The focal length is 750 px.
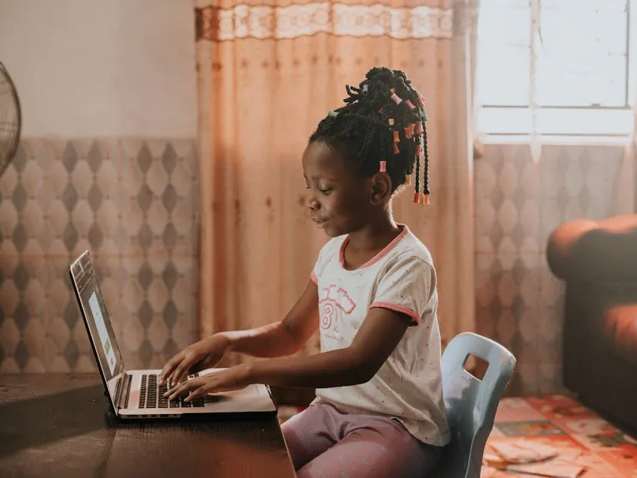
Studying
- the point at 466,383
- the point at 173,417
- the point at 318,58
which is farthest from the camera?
the point at 318,58

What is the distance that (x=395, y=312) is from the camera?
4.19 feet

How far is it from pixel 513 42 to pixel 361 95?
2.20 metres

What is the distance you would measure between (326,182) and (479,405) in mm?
479

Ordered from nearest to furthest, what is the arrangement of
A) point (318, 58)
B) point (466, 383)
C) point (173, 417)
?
1. point (173, 417)
2. point (466, 383)
3. point (318, 58)

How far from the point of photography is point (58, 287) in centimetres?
323

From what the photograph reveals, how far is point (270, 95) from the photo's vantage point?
3.10m

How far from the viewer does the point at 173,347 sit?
10.7 ft

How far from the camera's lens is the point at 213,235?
122 inches

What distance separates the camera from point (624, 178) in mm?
3332

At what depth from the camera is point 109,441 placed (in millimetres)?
1048

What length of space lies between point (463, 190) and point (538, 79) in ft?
1.99

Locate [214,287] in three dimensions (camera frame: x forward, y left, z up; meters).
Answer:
(3.12, 0.43, -0.20)

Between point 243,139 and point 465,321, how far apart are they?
1198 mm

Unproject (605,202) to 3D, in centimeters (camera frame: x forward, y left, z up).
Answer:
(339, -129, 16)

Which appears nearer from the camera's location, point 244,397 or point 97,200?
point 244,397

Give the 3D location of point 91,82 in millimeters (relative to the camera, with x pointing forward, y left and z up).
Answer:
(3165, 961, 660)

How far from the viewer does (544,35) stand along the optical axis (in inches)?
133

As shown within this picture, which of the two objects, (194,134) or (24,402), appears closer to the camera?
(24,402)

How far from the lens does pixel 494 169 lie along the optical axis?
11.0 ft

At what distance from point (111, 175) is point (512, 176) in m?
1.75

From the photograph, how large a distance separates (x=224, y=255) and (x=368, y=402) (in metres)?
1.88

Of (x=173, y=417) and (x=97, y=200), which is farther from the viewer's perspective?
(x=97, y=200)
